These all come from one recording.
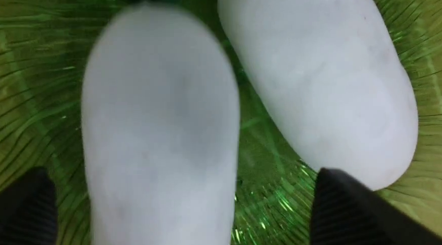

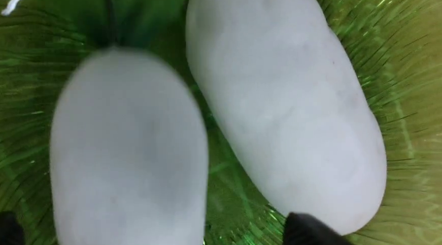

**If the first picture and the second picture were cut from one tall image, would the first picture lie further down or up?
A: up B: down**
B

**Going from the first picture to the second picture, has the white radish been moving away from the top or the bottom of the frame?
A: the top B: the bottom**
A

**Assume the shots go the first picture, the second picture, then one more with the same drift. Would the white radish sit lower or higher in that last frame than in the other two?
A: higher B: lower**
B

